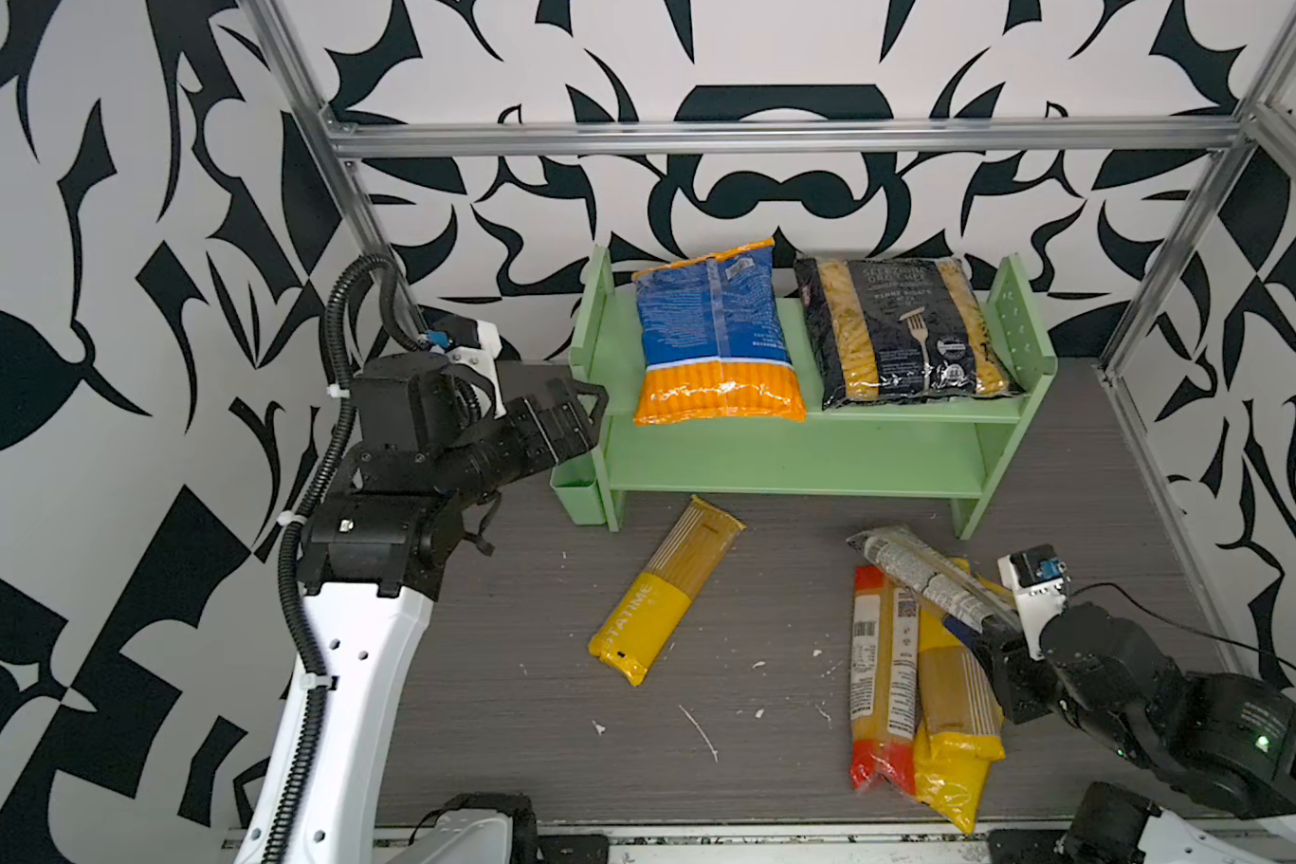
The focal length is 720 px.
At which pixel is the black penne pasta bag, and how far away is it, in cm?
(905, 329), 80.1 cm
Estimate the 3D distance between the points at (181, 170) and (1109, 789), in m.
1.099
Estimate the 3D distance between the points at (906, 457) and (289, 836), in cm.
75.2
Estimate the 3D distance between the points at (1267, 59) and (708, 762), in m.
1.086
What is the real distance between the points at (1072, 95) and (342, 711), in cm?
102.3
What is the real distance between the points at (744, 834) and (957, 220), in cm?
87.6
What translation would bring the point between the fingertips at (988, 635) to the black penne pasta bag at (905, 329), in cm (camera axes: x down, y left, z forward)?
-31.9, 6.4, 8.2
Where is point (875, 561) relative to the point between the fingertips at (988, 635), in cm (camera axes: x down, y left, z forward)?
-5.2, 8.9, 12.9
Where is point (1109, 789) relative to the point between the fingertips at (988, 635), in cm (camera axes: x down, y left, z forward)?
13.7, -10.4, -3.5
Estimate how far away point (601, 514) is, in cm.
98.0
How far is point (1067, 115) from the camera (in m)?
0.950
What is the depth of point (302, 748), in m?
0.389
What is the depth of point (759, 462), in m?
0.935
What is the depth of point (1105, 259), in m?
1.126
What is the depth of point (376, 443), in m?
0.486
